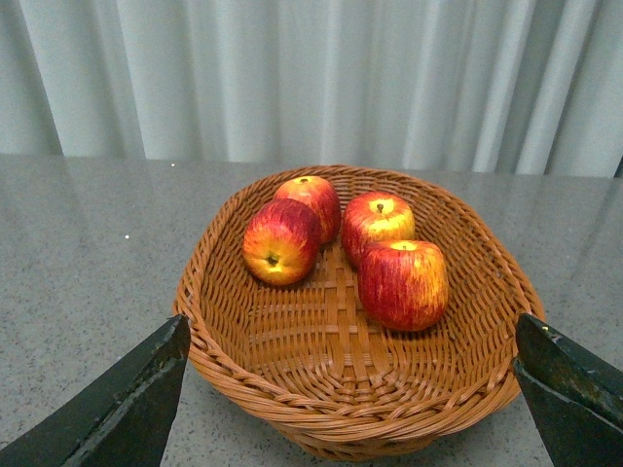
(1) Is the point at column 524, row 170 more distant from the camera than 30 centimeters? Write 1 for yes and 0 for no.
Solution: 1
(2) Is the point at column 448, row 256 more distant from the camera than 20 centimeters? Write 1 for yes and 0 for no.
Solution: 1
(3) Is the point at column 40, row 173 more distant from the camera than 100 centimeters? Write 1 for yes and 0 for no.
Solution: 0
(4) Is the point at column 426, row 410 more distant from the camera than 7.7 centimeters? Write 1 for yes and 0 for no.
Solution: 1
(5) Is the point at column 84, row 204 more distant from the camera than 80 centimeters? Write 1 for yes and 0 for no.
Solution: 0
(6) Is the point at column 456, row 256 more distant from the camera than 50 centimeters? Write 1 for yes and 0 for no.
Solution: 0
